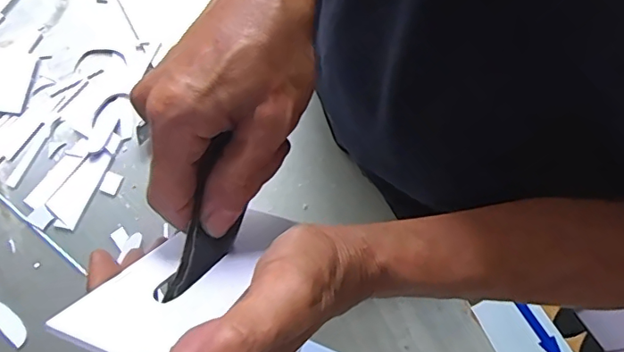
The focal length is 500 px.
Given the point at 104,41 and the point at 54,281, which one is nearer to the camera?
the point at 54,281

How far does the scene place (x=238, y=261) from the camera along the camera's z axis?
24.1 cm

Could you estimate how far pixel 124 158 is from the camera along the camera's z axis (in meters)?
0.47

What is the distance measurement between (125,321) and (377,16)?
211 millimetres

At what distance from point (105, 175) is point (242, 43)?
0.31 m

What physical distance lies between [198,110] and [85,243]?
0.31 m

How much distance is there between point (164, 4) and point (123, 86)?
9.9 cm

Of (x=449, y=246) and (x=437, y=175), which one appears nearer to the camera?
(x=449, y=246)

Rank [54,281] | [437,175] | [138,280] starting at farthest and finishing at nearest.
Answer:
[54,281] > [437,175] > [138,280]

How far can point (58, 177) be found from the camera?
46.2 cm

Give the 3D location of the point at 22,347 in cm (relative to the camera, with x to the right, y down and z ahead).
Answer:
(-25.3, 15.1, 42.4)

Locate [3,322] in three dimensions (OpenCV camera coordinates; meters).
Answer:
(-0.274, 0.130, 0.428)

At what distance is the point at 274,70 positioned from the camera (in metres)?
0.21

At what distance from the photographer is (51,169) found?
1.521 ft

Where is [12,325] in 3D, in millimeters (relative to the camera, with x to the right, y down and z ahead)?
(-265, 132, 427)

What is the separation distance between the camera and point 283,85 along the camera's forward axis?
218 mm

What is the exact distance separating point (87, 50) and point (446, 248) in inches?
16.36

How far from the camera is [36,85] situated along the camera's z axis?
0.48m

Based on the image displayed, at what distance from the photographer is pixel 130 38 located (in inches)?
19.78

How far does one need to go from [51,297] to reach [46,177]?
0.11 m

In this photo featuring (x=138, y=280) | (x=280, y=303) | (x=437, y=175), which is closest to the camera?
(x=280, y=303)

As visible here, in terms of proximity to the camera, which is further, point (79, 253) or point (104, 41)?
point (104, 41)

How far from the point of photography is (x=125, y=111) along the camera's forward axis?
478 millimetres
